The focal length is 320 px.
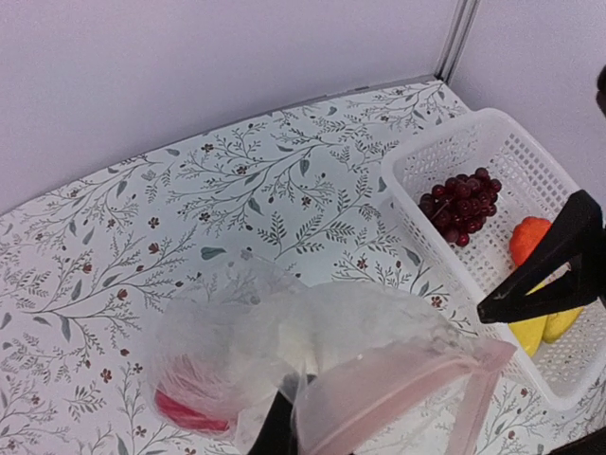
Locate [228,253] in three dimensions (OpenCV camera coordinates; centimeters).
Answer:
(-8.9, 3.7, 39.6)

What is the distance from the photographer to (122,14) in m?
0.30

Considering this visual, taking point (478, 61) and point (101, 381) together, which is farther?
point (478, 61)

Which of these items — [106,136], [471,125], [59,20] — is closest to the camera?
[59,20]

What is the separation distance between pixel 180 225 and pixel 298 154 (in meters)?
0.20

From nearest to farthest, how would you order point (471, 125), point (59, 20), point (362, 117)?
point (59, 20)
point (471, 125)
point (362, 117)

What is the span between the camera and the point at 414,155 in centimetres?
35.8

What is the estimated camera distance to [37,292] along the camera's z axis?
0.35 m

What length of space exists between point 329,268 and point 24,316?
445mm

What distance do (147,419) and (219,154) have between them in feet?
1.24

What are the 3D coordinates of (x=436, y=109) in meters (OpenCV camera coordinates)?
(0.257, -0.215, 0.547)

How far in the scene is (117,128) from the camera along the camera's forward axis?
433mm

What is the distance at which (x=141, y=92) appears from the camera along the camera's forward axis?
406 mm

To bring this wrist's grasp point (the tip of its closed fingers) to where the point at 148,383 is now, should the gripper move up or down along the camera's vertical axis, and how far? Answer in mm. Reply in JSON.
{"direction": "down", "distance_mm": 130}

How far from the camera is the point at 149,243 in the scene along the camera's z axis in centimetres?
40.0

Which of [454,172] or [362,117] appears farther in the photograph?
[362,117]

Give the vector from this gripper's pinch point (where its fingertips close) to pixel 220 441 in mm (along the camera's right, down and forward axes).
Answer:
(-85, 179, 189)

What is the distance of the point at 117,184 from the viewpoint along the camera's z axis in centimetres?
44.7

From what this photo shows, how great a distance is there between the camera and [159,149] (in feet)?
1.58

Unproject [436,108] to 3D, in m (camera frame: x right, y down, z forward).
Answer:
(0.260, -0.218, 0.549)

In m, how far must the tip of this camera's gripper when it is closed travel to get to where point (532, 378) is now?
0.27

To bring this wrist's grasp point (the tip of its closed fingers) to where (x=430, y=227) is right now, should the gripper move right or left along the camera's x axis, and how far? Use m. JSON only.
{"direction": "right", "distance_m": 0.128}

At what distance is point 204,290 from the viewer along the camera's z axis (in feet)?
1.22

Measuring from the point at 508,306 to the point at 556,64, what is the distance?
513 mm

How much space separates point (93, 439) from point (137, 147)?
0.44m

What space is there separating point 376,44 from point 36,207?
26.09 inches

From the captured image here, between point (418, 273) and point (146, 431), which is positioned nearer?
point (146, 431)
